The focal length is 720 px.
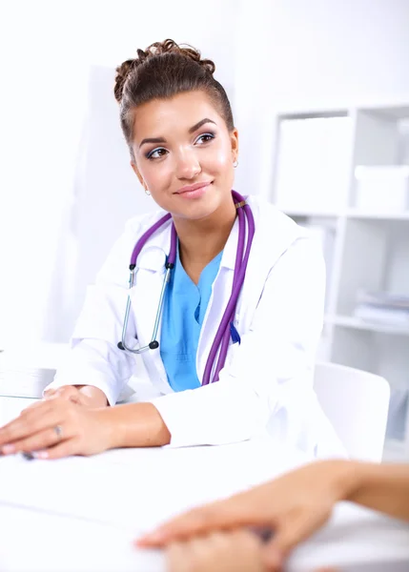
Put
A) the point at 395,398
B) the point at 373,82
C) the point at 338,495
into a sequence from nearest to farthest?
the point at 338,495
the point at 395,398
the point at 373,82

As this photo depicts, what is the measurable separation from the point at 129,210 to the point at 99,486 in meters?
2.86

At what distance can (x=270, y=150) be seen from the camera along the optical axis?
3336 mm

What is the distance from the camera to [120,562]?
0.62 meters

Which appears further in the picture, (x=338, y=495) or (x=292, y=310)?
(x=292, y=310)

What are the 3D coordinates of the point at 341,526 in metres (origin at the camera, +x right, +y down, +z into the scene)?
(0.13, 0.23, 0.69)

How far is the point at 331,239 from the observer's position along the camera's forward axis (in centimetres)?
312

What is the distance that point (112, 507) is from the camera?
739 mm

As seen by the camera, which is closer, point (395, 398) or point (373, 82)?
point (395, 398)

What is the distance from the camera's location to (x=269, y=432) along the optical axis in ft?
4.44

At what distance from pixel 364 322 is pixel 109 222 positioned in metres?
1.36

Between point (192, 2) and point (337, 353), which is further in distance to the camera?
point (192, 2)

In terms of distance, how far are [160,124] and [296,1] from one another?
3041 mm

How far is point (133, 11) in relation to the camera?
13.3 ft

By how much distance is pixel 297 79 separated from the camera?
4.02 metres

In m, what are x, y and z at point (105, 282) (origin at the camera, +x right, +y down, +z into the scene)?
(-0.21, -0.01, 1.55)

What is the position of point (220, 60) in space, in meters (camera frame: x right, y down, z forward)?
(0.10, -1.36, 4.35)

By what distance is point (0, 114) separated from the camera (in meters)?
3.61

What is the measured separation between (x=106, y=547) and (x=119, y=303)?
35.1 inches

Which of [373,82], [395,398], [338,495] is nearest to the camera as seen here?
[338,495]

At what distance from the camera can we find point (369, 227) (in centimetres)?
307

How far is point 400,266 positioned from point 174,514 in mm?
2534

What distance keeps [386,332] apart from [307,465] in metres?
2.45
